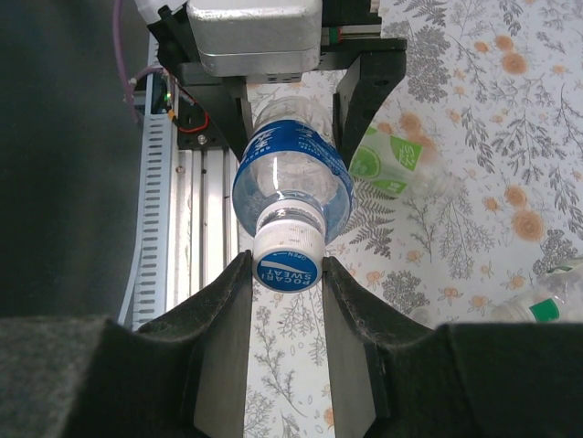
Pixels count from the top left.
So how far is the slotted metal rail @ (x=196, y=209) from the green label @ (x=387, y=163)? Looks like 9.8 inches.
Is the green label @ (x=387, y=163) in excess of 30 inches from the lens? Yes or no? no
Which one is more in the foreground, the slotted metal rail @ (x=196, y=209) or the spot at (x=255, y=263)? I'd say the spot at (x=255, y=263).
So how far away from us is the spot at (x=331, y=130) in this picture? 9.8 inches or so.
Judging from the image, how far is the spot at (x=356, y=251) from the spot at (x=5, y=252)? roughly 16.9 inches
Estimate the distance between the camera and the spot at (x=545, y=210). 18.7 inches from the camera.
